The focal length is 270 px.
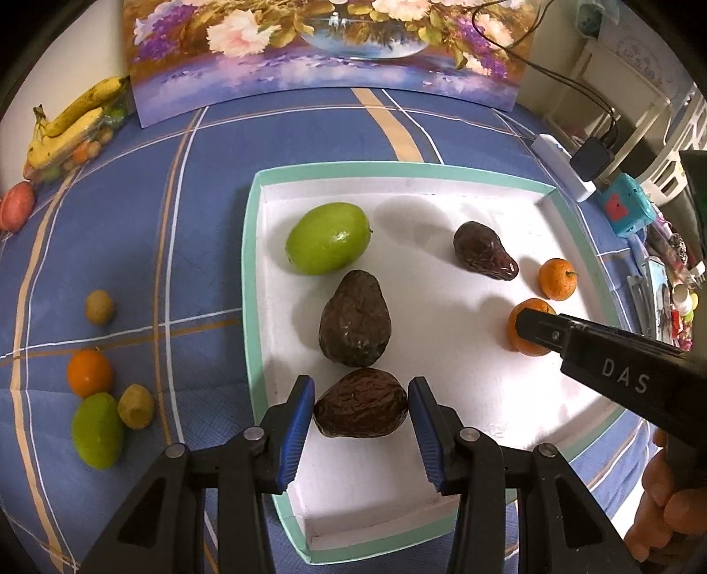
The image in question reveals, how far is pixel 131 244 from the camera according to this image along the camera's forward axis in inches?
6.10

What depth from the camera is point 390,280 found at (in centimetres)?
17.1

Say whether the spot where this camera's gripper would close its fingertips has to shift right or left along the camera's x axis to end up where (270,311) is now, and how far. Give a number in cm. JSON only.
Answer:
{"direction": "left", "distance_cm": 5.0}

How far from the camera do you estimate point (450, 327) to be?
0.165 m

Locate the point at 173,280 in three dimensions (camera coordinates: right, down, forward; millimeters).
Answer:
(-125, -20, 152)

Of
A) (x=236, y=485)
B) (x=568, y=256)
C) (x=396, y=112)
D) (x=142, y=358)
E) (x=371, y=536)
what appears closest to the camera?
(x=236, y=485)

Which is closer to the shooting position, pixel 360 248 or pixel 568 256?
pixel 360 248

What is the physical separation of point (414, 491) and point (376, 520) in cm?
2.8

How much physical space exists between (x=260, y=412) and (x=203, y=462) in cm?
5.1

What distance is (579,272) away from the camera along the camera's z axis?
20.3cm

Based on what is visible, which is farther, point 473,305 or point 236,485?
point 473,305

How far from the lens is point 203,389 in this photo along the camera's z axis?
0.437ft

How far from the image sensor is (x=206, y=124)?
212 millimetres

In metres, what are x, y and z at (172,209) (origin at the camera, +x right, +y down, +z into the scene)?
(-0.148, -0.081, 0.170)

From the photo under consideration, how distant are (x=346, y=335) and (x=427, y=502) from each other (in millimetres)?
111

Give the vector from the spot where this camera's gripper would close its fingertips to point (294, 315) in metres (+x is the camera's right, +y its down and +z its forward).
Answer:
(-0.037, -0.032, 0.024)

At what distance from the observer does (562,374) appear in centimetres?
16.5

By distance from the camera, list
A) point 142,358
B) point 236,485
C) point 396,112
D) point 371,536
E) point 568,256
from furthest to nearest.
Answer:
1. point 396,112
2. point 568,256
3. point 142,358
4. point 371,536
5. point 236,485

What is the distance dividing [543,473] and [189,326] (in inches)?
7.26

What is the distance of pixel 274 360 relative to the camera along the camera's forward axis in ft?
0.470

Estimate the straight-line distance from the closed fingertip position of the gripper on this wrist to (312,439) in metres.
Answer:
0.042

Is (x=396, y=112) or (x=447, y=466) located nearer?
(x=447, y=466)

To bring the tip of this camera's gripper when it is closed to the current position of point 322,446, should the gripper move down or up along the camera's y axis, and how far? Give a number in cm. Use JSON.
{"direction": "down", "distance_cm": 3.8}

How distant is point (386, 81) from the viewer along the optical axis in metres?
0.272

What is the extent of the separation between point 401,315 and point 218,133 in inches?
9.99

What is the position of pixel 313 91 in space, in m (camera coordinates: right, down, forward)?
(-0.056, -0.276, 0.256)

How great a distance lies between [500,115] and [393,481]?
512 mm
